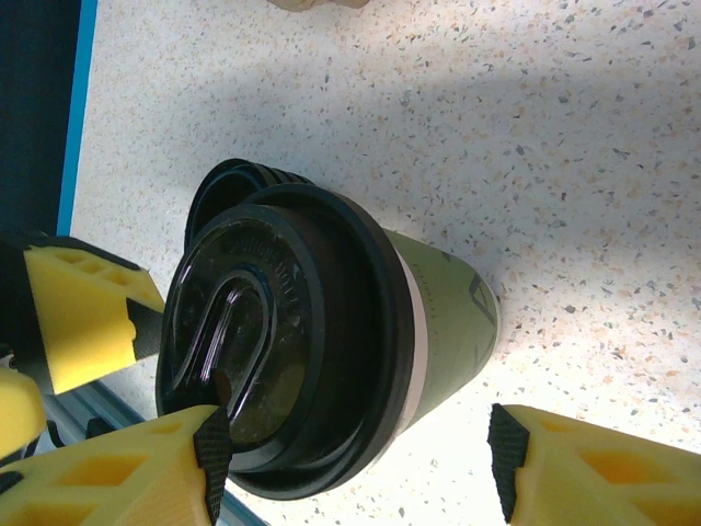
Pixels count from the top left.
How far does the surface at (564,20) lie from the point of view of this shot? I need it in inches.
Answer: 7.3
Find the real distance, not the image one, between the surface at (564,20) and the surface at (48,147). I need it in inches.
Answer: 24.3
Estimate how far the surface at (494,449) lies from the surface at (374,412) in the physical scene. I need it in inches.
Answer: 1.1
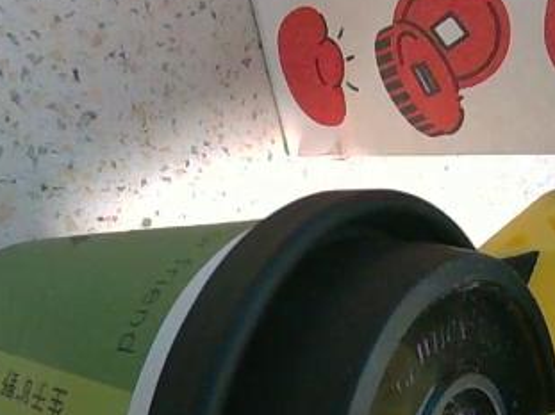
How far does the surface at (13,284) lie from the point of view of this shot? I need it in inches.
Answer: 5.0
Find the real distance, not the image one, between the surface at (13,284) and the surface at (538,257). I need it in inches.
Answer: 4.3
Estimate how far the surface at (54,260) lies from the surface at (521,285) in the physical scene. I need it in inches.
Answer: 3.2
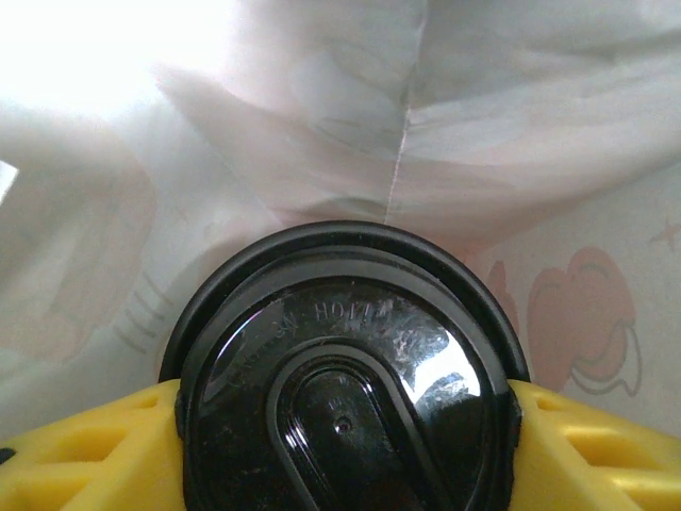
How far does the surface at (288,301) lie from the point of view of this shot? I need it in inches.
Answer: 3.3
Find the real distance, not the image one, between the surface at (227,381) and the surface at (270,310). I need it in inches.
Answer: 0.6
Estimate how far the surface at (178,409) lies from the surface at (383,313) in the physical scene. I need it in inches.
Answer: 1.8
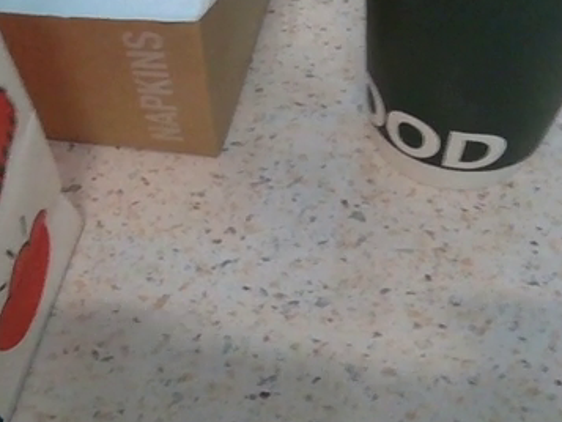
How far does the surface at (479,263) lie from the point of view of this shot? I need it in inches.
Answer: 7.7
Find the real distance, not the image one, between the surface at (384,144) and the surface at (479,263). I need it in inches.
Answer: 2.0
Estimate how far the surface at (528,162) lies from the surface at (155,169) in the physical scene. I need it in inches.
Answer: 5.3
